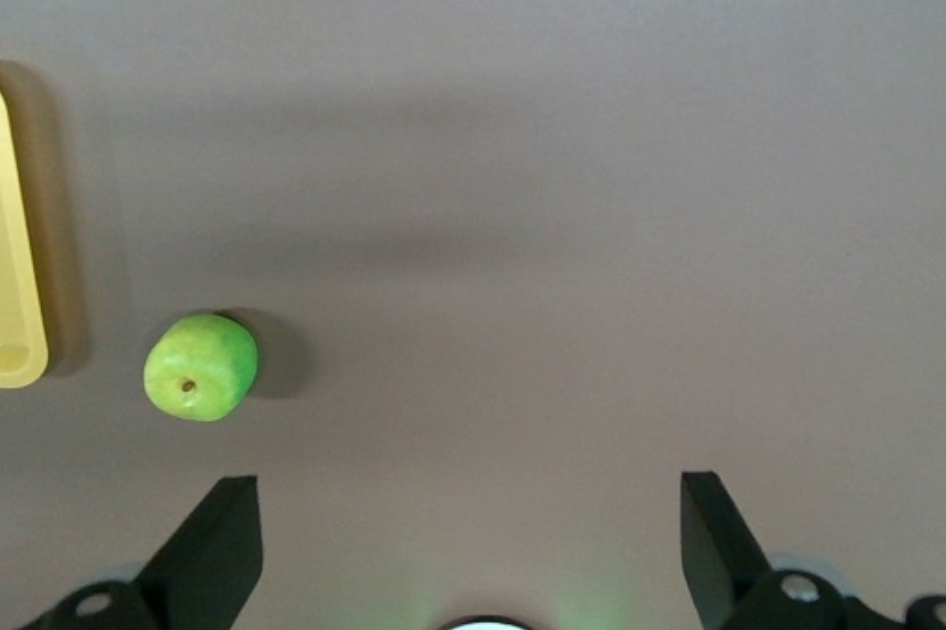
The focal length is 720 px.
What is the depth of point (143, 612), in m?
0.102
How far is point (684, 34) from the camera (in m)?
0.513
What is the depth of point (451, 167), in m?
0.545
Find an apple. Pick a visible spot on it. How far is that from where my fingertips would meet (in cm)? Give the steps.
Where the fingertips would meet: at (470, 486), depth ≈ 16.4 cm
Apple: at (200, 370), depth ≈ 52.7 cm
Ahead = object depth − fingertip depth = 52.7 − 16.4 = 36.3 cm
Right of the fingertips ≈ -22.4 cm
Down from the fingertips ≈ 4.7 cm
Straight-line distance = √(ahead² + right² + down²) = √(36.3² + (-22.4)² + 4.7²) = 42.9 cm
